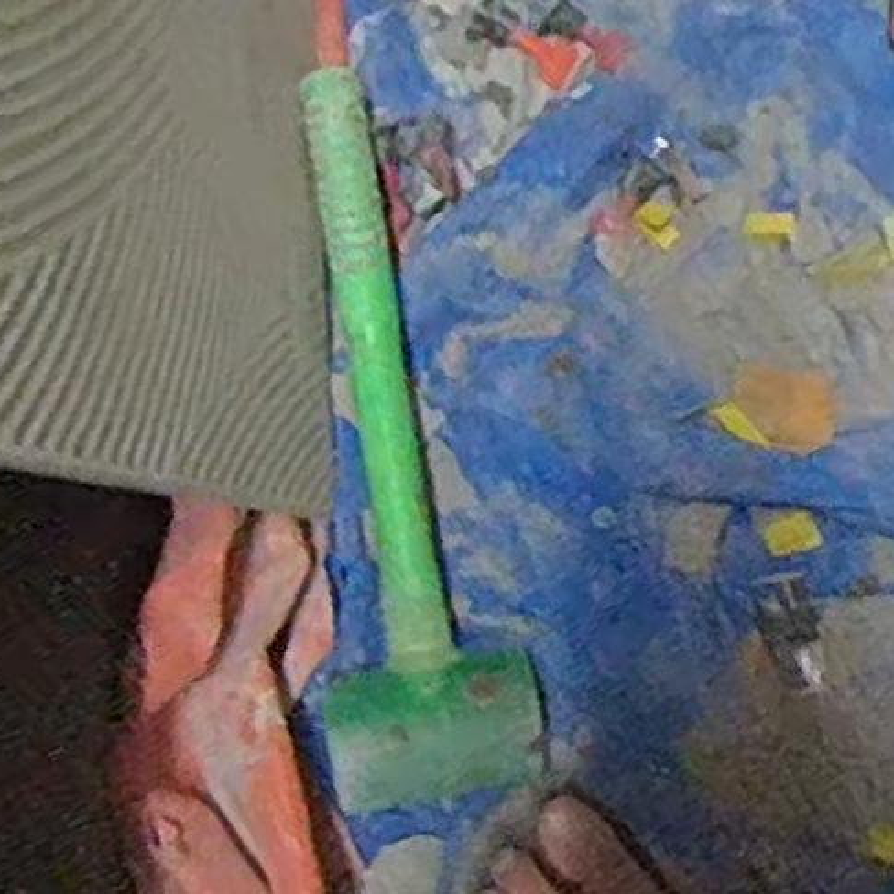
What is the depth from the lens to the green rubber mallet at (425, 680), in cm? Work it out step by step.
Edges: (305, 78), (467, 793)
Actual size parallel to the image plane ≈ 34.7 cm
Apparent size = √((467 − 305)² + (793 − 78)²) = 733 px
Focal length ≈ 1270 px
Depth = focal length × actual size ÷ apparent size = 1270 × 34.7 ÷ 733 = 60.1 cm
